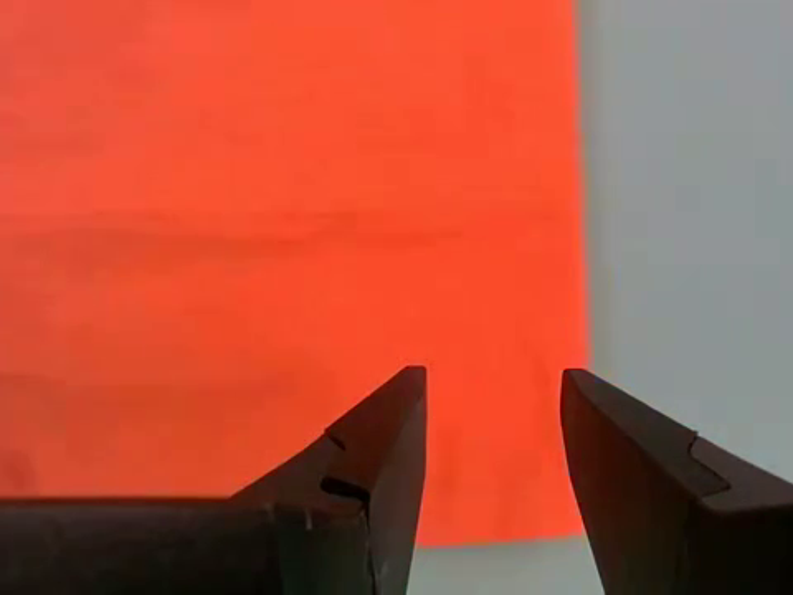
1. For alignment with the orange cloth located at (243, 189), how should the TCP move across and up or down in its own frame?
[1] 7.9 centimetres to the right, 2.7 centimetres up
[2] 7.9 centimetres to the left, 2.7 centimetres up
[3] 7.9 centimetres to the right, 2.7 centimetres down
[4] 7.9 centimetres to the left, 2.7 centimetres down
2
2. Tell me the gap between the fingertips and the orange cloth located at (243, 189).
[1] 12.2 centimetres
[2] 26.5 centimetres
1
